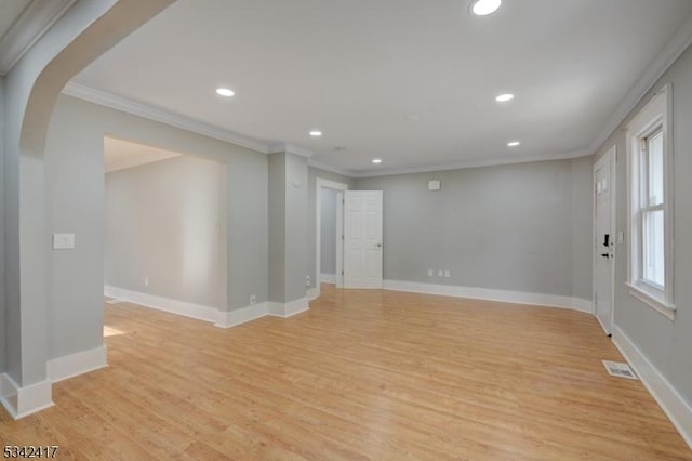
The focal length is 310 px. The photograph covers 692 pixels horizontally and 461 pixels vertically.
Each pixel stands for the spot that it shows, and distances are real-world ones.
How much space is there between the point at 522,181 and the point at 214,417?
5596mm

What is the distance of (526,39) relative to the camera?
2.00 metres

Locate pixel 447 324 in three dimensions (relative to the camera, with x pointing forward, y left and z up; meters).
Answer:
(4.20, -1.38, -1.27)

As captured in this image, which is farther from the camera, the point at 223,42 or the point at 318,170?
the point at 318,170

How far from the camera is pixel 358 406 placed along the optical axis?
7.39 feet

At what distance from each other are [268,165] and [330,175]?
175 cm

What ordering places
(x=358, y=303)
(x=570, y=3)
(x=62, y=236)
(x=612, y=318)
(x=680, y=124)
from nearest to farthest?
(x=570, y=3)
(x=680, y=124)
(x=62, y=236)
(x=612, y=318)
(x=358, y=303)

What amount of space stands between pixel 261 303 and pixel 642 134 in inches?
188

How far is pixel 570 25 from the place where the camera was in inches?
73.5

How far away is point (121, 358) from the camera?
3.07 m

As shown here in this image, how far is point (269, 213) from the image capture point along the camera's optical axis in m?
4.73

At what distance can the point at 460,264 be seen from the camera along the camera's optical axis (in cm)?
591

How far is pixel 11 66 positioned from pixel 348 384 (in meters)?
3.49

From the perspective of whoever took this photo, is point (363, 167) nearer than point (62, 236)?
No

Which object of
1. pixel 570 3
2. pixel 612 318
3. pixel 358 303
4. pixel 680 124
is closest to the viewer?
pixel 570 3

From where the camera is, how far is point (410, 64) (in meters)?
2.32

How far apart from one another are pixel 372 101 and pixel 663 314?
9.51 feet

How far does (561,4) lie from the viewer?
66.6 inches

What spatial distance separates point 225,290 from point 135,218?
2.66 metres

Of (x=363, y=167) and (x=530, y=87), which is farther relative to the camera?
(x=363, y=167)

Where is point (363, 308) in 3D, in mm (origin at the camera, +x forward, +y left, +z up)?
(5031, -291, -1277)

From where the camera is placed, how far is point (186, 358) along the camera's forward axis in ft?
10.2

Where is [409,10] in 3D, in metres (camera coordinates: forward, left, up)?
(1.74, -0.36, 1.24)
